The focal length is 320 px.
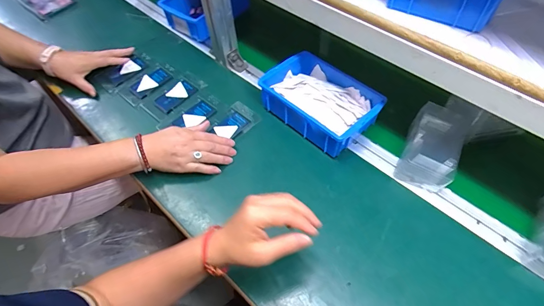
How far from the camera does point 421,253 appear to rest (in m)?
0.471

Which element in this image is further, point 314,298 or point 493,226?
point 493,226

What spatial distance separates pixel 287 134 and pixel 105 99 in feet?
1.329

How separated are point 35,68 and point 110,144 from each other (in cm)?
34.4

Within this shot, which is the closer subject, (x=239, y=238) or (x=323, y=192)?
(x=239, y=238)

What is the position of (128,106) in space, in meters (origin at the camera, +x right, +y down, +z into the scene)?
(-0.299, -0.097, 0.673)

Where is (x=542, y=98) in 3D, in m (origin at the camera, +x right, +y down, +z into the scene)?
(0.287, -0.058, 0.341)

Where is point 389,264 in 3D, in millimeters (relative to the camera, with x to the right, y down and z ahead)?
(169, 160, 463)

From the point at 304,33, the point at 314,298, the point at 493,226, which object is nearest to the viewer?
the point at 314,298

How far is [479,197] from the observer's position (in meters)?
0.607

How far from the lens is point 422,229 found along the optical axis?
1.622 ft

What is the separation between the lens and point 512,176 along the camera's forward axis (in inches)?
22.75

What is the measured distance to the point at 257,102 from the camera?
2.116ft

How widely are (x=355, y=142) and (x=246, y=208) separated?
11.97 inches

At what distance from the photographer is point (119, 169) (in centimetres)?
53.2

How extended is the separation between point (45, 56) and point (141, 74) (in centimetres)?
19.4

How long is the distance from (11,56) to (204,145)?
0.506m

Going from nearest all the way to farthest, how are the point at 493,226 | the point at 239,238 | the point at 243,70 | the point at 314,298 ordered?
1. the point at 239,238
2. the point at 314,298
3. the point at 493,226
4. the point at 243,70

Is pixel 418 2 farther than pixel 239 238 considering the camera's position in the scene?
Yes

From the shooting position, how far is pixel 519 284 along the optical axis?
44.0cm

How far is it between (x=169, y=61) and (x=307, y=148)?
412 mm

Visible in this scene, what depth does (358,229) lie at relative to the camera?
0.494 meters

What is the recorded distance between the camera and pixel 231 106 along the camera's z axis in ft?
2.107
